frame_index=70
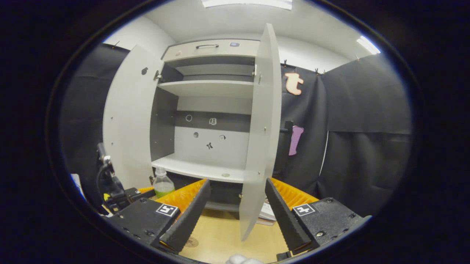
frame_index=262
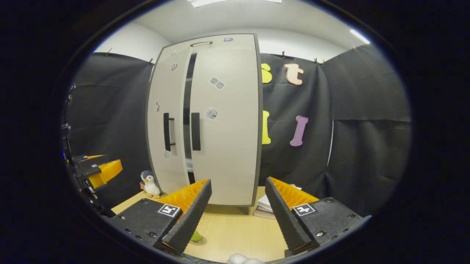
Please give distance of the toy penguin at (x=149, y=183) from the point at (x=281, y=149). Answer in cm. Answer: 108.0 cm
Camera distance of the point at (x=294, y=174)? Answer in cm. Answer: 97.9 cm
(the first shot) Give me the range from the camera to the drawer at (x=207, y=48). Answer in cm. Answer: 40.8 cm
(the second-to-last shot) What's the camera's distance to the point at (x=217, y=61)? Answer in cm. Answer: 49.3 cm
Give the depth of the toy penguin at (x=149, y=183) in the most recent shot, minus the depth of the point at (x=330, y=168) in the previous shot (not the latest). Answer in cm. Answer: -22.5 cm
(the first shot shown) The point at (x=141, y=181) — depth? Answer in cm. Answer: 37.5 cm
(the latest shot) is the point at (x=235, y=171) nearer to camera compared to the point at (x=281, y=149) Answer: Yes
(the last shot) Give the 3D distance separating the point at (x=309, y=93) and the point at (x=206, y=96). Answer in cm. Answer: 91.1 cm
